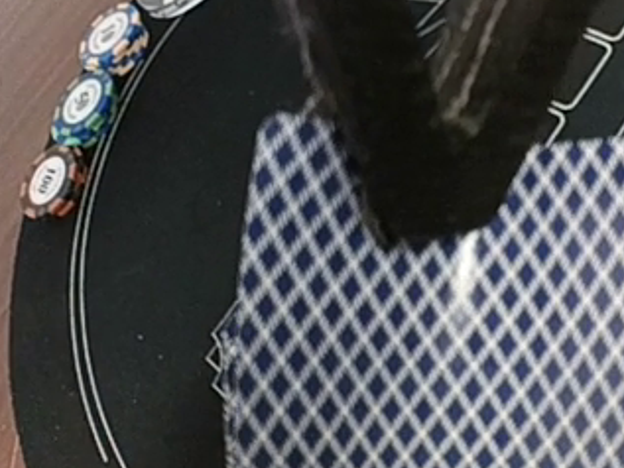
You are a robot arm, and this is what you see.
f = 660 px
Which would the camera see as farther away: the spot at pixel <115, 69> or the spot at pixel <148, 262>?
spot at pixel <115, 69>
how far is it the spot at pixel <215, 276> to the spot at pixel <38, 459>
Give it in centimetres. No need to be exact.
12
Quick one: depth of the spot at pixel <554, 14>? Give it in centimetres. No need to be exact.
7
